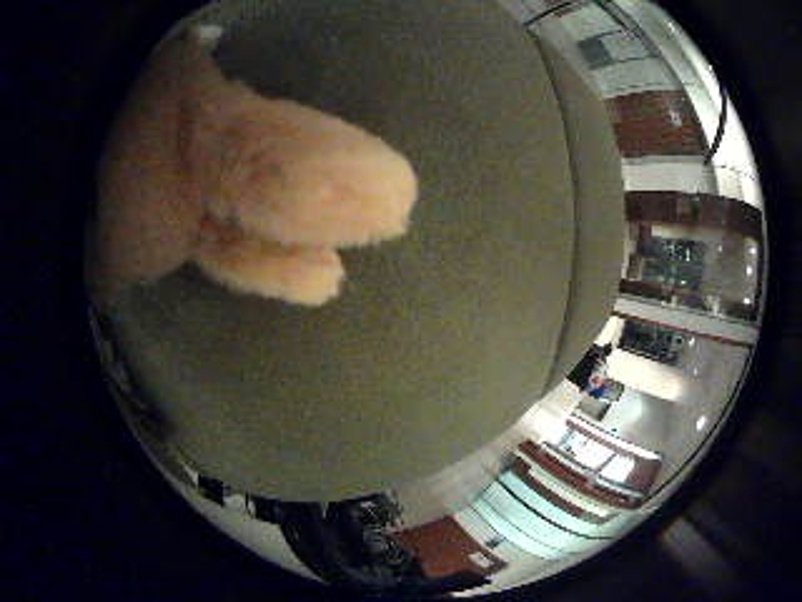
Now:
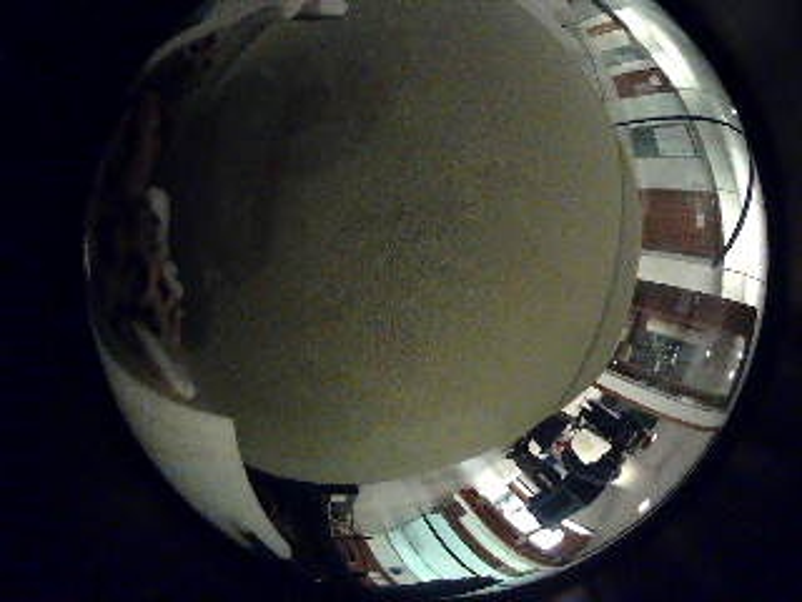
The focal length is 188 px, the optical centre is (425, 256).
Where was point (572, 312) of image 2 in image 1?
[474, 319]
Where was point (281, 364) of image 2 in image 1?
moved
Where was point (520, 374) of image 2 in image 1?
[395, 420]
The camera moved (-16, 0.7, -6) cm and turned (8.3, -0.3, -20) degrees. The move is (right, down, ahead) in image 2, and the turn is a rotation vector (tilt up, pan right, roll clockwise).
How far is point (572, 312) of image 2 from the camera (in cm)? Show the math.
In image 1: (474, 319)
Lens distortion: too large to triangulate
Estimated depth ≈ 18.3 cm
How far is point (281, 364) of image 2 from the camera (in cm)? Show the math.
In image 1: it moved, so can't triangulate
Estimated depth ≈ 7.2 cm
